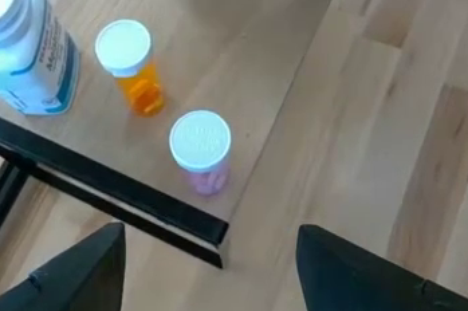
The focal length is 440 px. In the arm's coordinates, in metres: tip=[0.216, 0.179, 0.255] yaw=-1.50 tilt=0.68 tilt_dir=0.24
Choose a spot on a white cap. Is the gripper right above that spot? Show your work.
White cap: pixel (199, 141)
Spot straight below the gripper: (238, 292)
Error right in the image: about -0.010 m
Error up in the image: about 0.053 m
Image right, in the arm's axes = (cos(yaw), sin(yaw)) = (cos(-1.50), sin(-1.50)) = (0.071, -0.997)
Image up, in the arm's axes = (-sin(yaw), cos(yaw)) = (0.997, 0.071)
Move = error right * image right + error up * image up = -0.010 * (0.071, -0.997) + 0.053 * (0.997, 0.071) = (0.052, 0.014) m
Goal = tip + move = (0.216, 0.179) + (0.052, 0.014) = (0.268, 0.193) m
Distance to move = sqrt(0.052^2 + 0.014^2) = 0.054 m
Lined up (within 0.02 m)? 0.054 >= 0.02, so no
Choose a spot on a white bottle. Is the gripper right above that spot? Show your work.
White bottle: pixel (20, 51)
Spot straight below the gripper: (238, 292)
Error right in the image: about -0.094 m
Error up in the image: about 0.102 m
Image right, in the arm's axes = (cos(yaw), sin(yaw)) = (cos(-1.50), sin(-1.50)) = (0.071, -0.997)
Image up, in the arm's axes = (-sin(yaw), cos(yaw)) = (0.997, 0.071)
Move = error right * image right + error up * image up = -0.094 * (0.071, -0.997) + 0.102 * (0.997, 0.071) = (0.095, 0.101) m
Goal = tip + move = (0.216, 0.179) + (0.095, 0.101) = (0.311, 0.280) m
Distance to move = sqrt(0.095^2 + 0.101^2) = 0.139 m
Lined up (within 0.02 m)? 0.139 >= 0.02, so no
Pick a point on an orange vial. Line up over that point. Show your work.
Orange vial: pixel (125, 43)
Spot straight below the gripper: (238, 292)
Error right in the image: about -0.044 m
Error up in the image: about 0.103 m
Image right, in the arm's axes = (cos(yaw), sin(yaw)) = (cos(-1.50), sin(-1.50)) = (0.071, -0.997)
Image up, in the arm's axes = (-sin(yaw), cos(yaw)) = (0.997, 0.071)
Move = error right * image right + error up * image up = -0.044 * (0.071, -0.997) + 0.103 * (0.997, 0.071) = (0.100, 0.051) m
Goal = tip + move = (0.216, 0.179) + (0.100, 0.051) = (0.316, 0.230) m
Distance to move = sqrt(0.100^2 + 0.051^2) = 0.112 m
Lined up already (within 0.02 m)? 0.112 >= 0.02, so no
